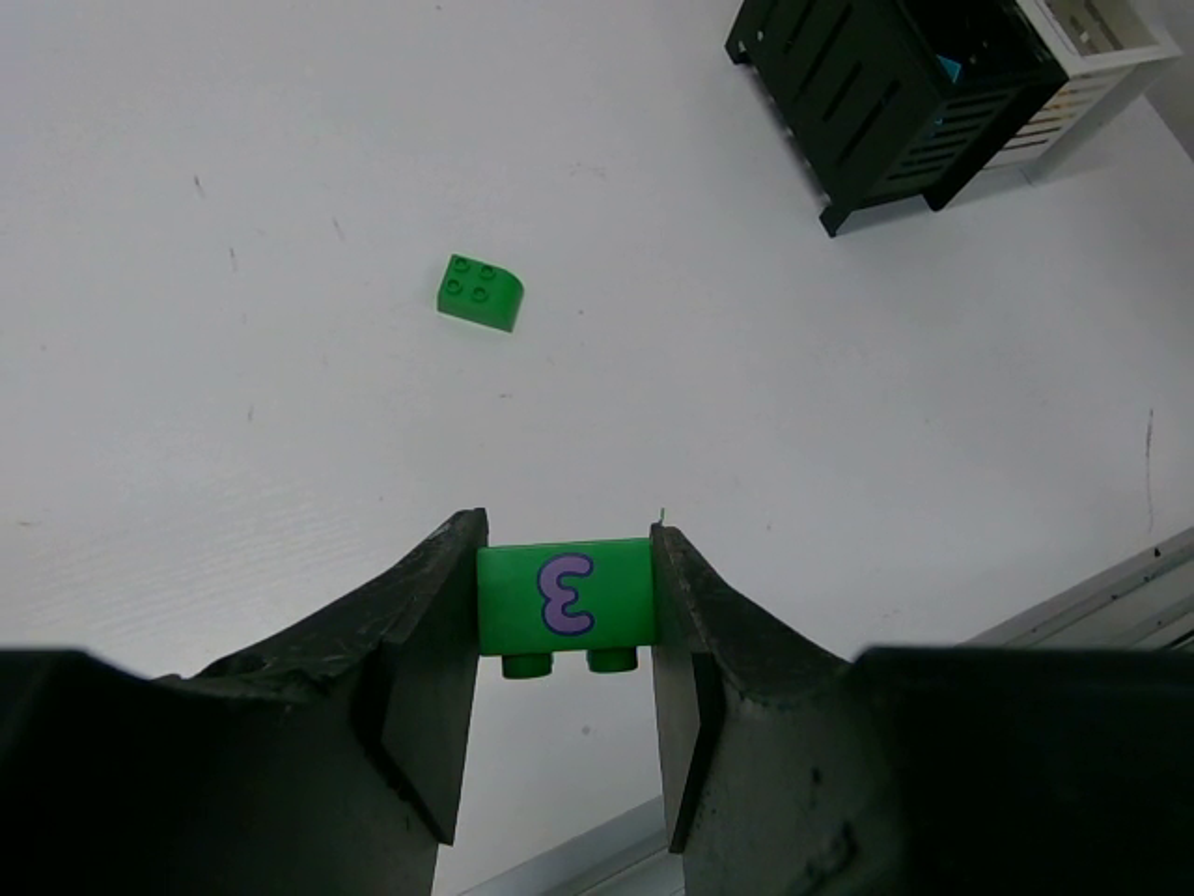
**Looking at the gripper camera image, is the green lego at pixel (482, 294) narrower than 90 millimetres? Answer yes or no.**
Yes.

**So in this shot, is the green brick at pixel (528, 587) right or left of the black bin at pixel (855, 75)?**
Left.

**If the black bin at pixel (855, 75) stays put, which way does the green lego at pixel (482, 294) go to reach it, right or left?**
Right.

**With respect to the camera, is the green brick at pixel (528, 587) moved farther or closer when it's brought to the green lego at pixel (482, 294)?**
Farther.

**If the robot picked up the green brick at pixel (528, 587) and set it down at the black bin at pixel (855, 75), would the object move farther from the camera or closer to the camera?**
Farther.

**To head to the black bin at pixel (855, 75), should the green lego at pixel (482, 294) move down or up in the image?**
Up.

